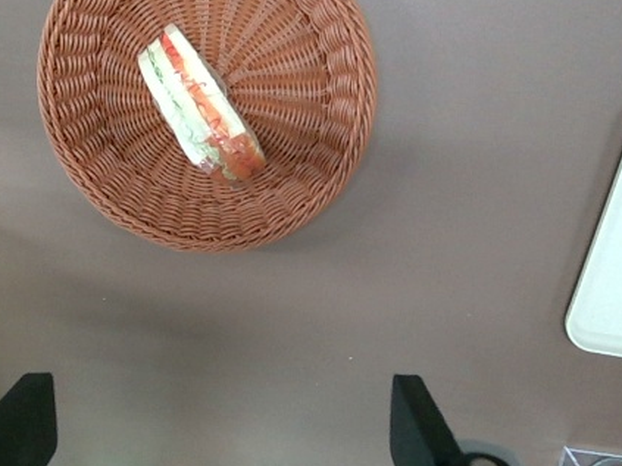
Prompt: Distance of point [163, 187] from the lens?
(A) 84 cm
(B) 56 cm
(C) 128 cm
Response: (B)

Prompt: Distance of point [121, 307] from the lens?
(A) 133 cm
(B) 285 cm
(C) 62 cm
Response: (C)

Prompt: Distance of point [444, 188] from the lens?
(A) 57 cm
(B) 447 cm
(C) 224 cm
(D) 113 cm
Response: (A)

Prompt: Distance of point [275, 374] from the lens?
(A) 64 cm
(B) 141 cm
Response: (A)

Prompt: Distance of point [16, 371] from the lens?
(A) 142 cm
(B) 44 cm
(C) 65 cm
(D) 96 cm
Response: (C)

